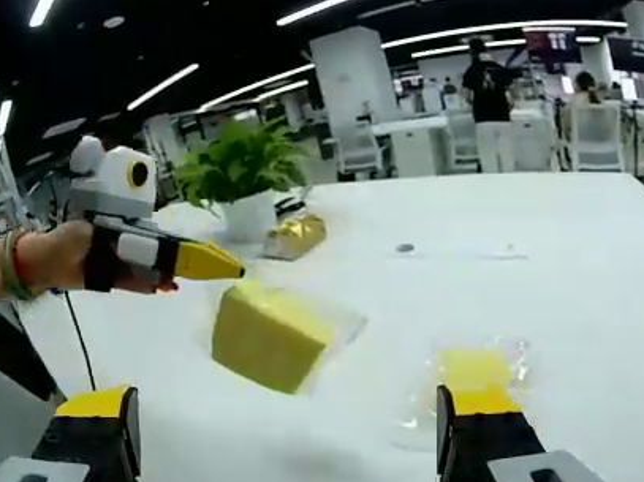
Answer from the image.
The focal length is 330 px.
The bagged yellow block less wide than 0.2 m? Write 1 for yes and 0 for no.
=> 1
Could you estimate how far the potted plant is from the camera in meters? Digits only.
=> 0.859
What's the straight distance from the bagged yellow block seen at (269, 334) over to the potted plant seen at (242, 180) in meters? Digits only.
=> 0.681
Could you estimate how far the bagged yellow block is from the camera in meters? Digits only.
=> 0.226
